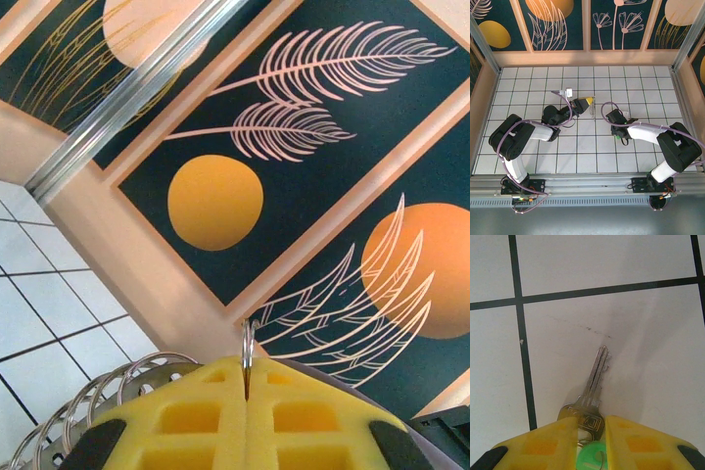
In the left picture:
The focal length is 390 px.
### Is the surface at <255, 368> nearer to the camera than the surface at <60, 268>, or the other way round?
surface at <255, 368>

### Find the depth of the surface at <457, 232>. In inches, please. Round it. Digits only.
25

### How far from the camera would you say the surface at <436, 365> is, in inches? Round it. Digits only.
25

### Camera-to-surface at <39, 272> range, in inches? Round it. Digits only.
20

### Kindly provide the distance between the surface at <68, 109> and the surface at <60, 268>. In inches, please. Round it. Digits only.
11

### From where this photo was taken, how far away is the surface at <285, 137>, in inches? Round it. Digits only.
28

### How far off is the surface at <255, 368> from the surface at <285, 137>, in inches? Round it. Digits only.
26

